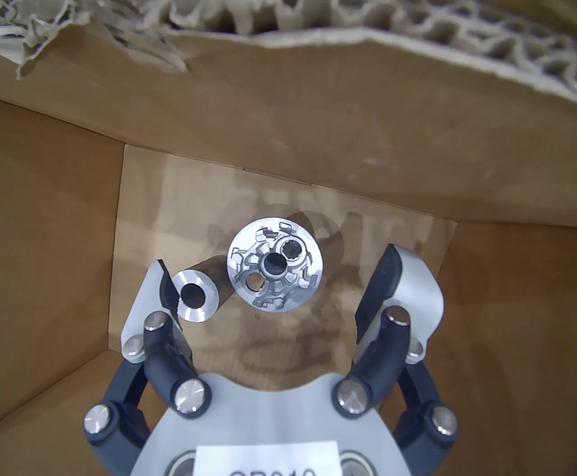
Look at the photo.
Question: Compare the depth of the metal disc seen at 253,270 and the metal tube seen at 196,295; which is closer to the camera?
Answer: metal disc

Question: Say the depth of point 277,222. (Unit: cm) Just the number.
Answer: 12

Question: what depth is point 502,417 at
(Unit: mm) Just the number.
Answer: 84

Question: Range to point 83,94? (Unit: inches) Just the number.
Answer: 3

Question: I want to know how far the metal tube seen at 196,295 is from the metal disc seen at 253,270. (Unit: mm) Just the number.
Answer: 52

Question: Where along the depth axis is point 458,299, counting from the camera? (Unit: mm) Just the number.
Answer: 138

